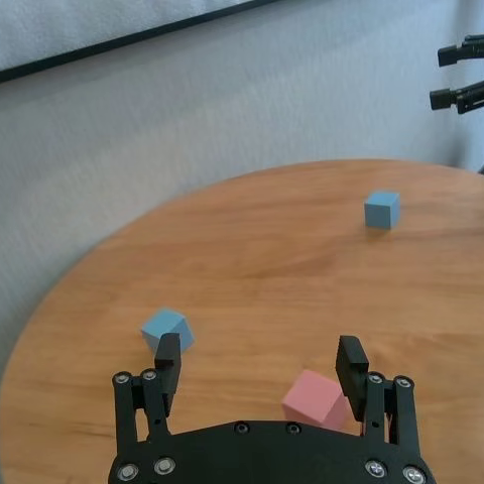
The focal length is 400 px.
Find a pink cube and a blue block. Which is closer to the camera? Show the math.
Pink cube: at (316, 402), depth ≈ 24.8 cm
Blue block: at (383, 204), depth ≈ 43.4 cm
Compare the depths: 24.8 < 43.4
Answer: pink cube
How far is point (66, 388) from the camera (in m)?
0.35
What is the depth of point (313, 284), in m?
0.40
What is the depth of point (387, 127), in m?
1.16
